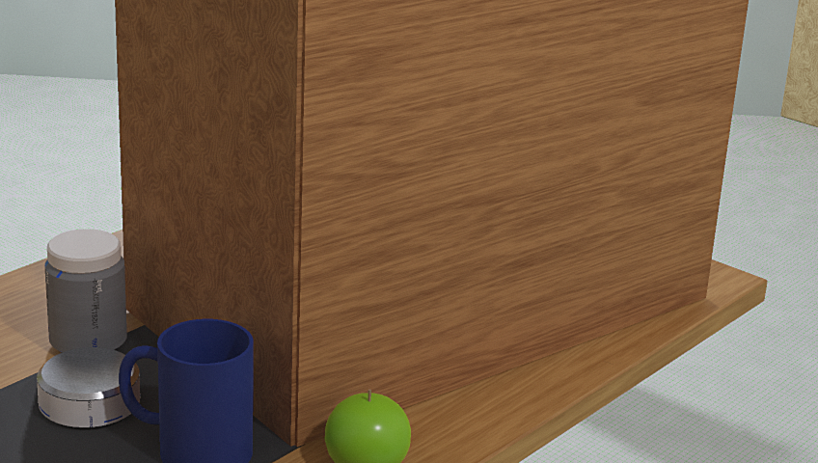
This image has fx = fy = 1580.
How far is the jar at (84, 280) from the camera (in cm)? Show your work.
Actual size ≈ 10.6 cm
Edges: (82, 229), (88, 346)
Size in pixels = √((88 − 82)² + (346 − 229)²) = 117 px
Depth = focal length × actual size / size in pixels = 1580 × 10.6 / 117 = 143.1 cm
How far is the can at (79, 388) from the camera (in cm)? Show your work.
Actual size ≈ 6.6 cm
Edges: (38, 393), (118, 385)
Size in pixels = √((118 − 38)² + (393 − 385)²) = 80 px
Depth = focal length × actual size / size in pixels = 1580 × 6.6 / 80 = 130.3 cm
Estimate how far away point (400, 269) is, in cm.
130.0
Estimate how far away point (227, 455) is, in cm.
125.3
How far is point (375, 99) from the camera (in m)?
1.22
